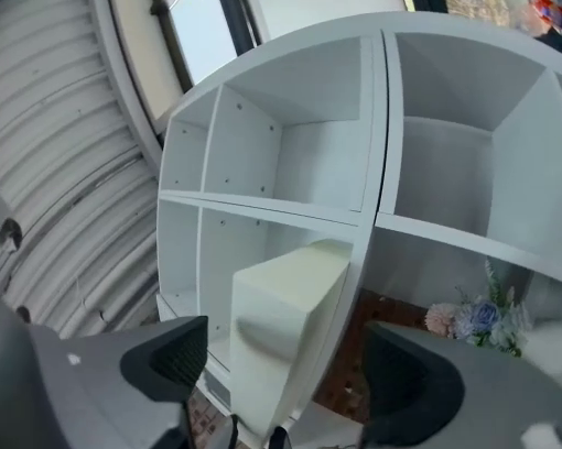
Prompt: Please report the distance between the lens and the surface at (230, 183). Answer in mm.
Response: 383

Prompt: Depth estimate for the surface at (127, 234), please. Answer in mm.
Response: 1108

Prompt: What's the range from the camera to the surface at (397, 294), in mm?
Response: 733

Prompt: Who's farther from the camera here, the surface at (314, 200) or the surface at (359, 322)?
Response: surface at (359, 322)

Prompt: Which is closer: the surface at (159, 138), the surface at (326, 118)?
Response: surface at (326, 118)

